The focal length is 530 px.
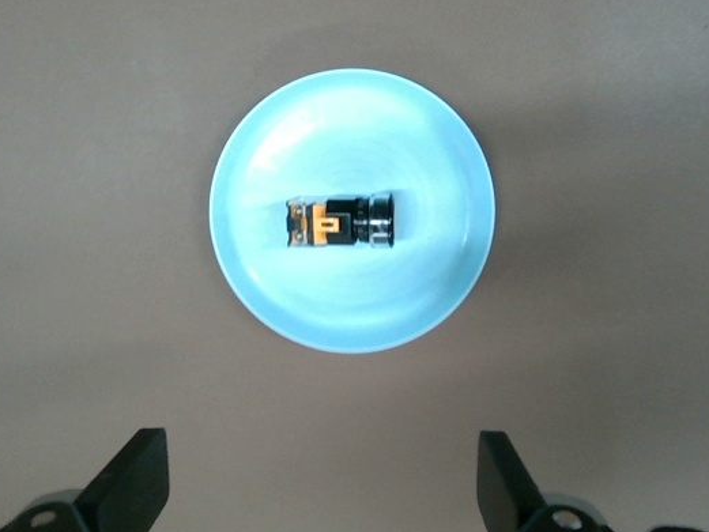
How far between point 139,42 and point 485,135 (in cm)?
23.2

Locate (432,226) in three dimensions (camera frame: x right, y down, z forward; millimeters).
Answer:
(53, -27, 358)

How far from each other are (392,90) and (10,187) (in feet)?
0.87

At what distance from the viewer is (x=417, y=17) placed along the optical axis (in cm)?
33.2

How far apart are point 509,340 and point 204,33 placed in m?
0.30

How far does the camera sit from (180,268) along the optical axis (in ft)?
1.22

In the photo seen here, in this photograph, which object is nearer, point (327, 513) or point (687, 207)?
point (687, 207)

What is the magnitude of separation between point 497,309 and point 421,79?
6.61 inches

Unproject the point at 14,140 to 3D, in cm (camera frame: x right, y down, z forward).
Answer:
(-22.7, -8.4, 34.9)

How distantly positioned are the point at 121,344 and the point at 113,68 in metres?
0.19

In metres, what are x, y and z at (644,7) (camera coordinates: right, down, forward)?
(0.185, -0.165, 0.331)

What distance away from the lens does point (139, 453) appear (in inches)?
5.24

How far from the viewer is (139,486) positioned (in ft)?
0.44

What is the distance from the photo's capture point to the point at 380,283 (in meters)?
0.37

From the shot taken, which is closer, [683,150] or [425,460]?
[683,150]

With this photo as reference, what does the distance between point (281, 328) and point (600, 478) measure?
277 mm

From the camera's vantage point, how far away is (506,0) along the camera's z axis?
330mm

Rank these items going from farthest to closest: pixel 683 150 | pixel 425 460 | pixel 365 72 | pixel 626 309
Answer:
1. pixel 425 460
2. pixel 626 309
3. pixel 683 150
4. pixel 365 72

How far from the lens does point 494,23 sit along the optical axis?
0.33 metres

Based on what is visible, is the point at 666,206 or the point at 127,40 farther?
the point at 666,206

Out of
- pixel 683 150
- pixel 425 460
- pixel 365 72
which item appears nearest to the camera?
pixel 365 72

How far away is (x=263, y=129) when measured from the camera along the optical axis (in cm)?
33.7

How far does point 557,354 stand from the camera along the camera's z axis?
15.23 inches
